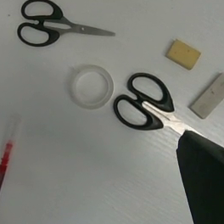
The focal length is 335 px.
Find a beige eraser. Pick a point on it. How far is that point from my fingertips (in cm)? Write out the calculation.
Where the fingertips would meet: pixel (76, 139), depth: about 14.9 cm
Beige eraser: pixel (182, 53), depth: about 37.2 cm
Ahead = object depth - fingertip depth = 37.2 - 14.9 = 22.3 cm
Right of the fingertips: about 11.6 cm
Down from the fingertips: about -6.0 cm
Straight-line distance = sqrt(ahead^2 + right^2 + down^2) = sqrt(22.3^2 + 11.6^2 + (-6.0)^2) = 25.8 cm
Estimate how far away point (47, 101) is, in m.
0.395
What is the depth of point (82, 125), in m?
0.389
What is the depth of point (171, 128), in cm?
37.6
